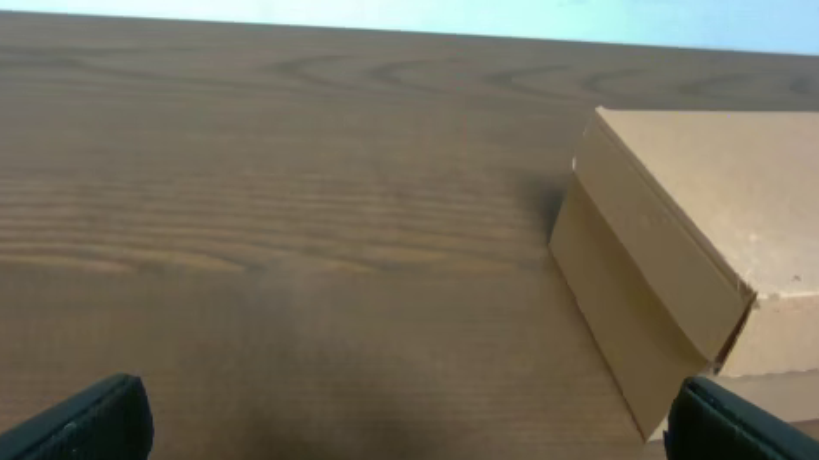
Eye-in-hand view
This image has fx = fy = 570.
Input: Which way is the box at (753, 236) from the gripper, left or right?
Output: right
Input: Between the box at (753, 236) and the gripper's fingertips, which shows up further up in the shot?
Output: the box at (753, 236)
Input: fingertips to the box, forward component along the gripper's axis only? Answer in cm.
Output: 12.1 cm
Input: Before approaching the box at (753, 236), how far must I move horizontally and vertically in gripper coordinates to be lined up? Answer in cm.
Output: 13.7 cm right and 3.4 cm down
